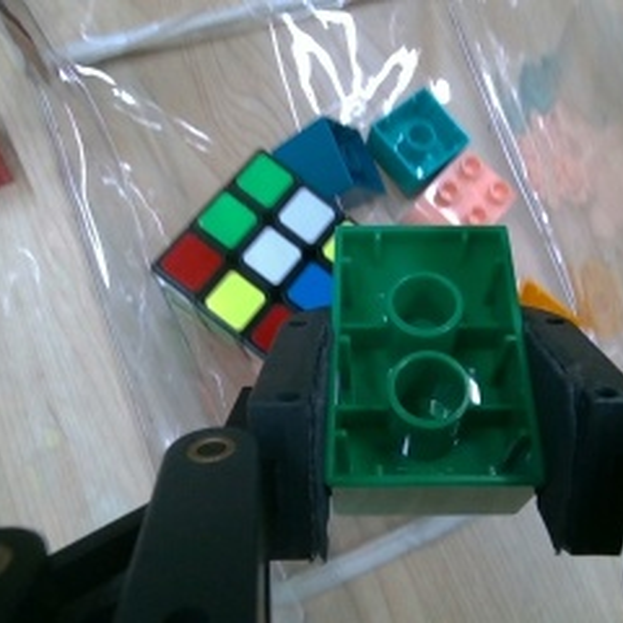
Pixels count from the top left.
Compared with the puzzle cube at column 250, row 260, the pink brick at column 463, row 195 sits to the right in the photo.
direction to move the teal brick at column 419, row 138 to reach the puzzle cube at column 250, row 260, left or right: left
The vertical direction in the picture that takes the puzzle cube at column 250, row 260 to the teal brick at column 419, row 138 is up.
